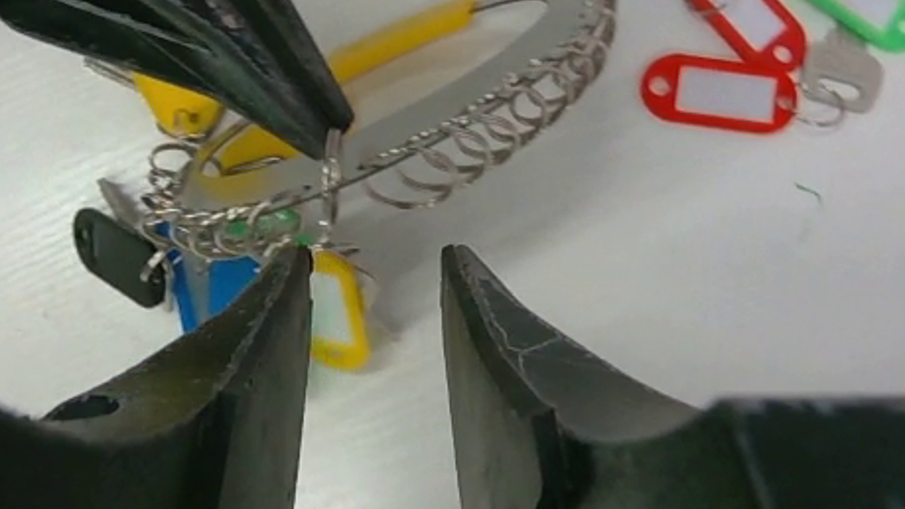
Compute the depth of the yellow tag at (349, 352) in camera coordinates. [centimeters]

Close to 22.2 centimeters.

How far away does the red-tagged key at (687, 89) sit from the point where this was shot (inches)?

9.6 inches.

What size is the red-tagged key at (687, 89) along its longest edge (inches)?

1.9 inches.

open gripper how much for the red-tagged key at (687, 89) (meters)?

Somewhere near 0.022 meters.

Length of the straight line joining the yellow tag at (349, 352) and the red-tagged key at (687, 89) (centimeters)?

They're about 13.3 centimeters apart.

